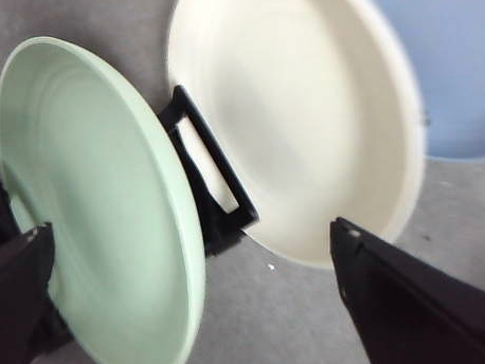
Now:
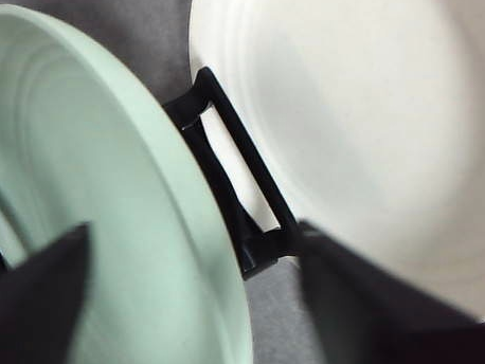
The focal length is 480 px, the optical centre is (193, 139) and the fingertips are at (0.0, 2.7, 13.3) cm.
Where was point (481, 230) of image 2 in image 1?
[372, 194]
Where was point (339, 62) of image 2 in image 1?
[275, 80]
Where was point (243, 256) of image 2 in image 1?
[212, 234]
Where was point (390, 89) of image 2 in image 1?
[309, 99]
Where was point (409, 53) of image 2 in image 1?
[319, 72]
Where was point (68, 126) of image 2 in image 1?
[79, 126]
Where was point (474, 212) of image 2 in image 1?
[367, 182]
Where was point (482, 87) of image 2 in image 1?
[362, 93]
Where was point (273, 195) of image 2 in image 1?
[235, 183]
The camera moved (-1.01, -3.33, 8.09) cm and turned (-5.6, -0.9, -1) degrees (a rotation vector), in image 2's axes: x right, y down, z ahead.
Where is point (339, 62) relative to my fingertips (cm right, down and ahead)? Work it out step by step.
Same point in image 1: (275, 80)
Lens distortion: small
With the camera's turn undone = (275, 80) rotated by (5.6, 0.9, 1) degrees = (286, 33)
Shift in x = 286 − 339 = -53 px
Pixels from centre = 286 − 193 = 93 px
Depth = (focal length × move right − pixels from centre × move ahead) / shift = (480 × (-1.01) − 93 × 8.09) / (-53) = (-484.8 − 752.37) / (-53) = -1237.17 / (-53) = 23.3 cm
Right of the camera = (x − centre x) × depth / focal length = (339 − 193) × 23.3 / 480 = 7.1 cm
Down from the camera = (y − centre y) × depth / focal length = (62 − 139) × 23.3 / 480 = -3.7 cm
Offset = (right, down, depth) − fingertips = (7.1, -3.7, 23.3) − (0.0, 2.7, 13.3) = (7.1, -6.4, 10.0) cm
Would the fingertips close on that exact spot? no
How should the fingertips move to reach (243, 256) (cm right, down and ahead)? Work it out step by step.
Same point in image 1: (212, 234)
Lens distortion: small
With the camera's turn undone = (212, 234) rotated by (5.6, 0.9, 1) degrees = (218, 186)
Shift in y = 186 − 256 = -70 px
Pixels from centre = 186 − 139 = 47 px
Depth = (focal length × move down − pixels from centre × move ahead) / shift = (480 × (-3.33) − 47 × 8.09) / (-70) = (-1598.4 − 380.23) / (-70) = -1978.63 / (-70) = 28.3 cm
Right of the camera = (x − centre x) × depth / focal length = (243 − 193) × 28.3 / 480 = 2.9 cm
Down from the camera = (y − centre y) × depth / focal length = (256 − 139) × 28.3 / 480 = 6.9 cm
Offset = (right, down, depth) − fingertips = (2.9, 6.9, 28.3) − (0.0, 2.7, 13.3) = (2.9, 4.2, 15.0) cm
Would the fingertips close on that exact spot? no
